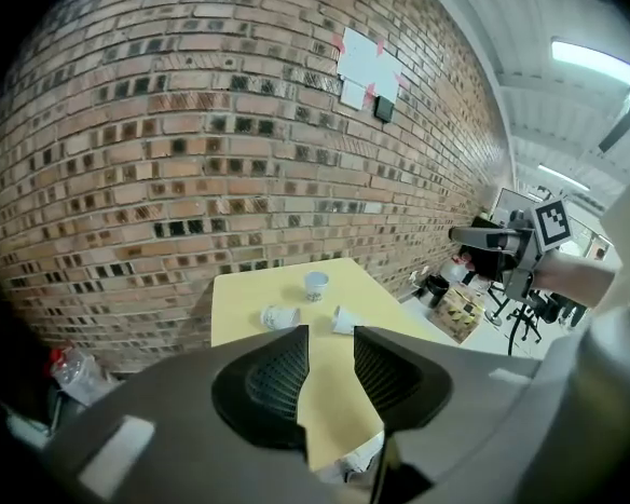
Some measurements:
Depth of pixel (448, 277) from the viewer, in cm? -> 156.6
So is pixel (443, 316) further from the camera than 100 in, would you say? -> nope
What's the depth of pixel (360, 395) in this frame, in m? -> 0.278
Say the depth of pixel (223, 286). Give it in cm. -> 52.6
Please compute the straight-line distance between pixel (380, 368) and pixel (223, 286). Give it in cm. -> 57.7
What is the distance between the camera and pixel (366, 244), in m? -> 0.841
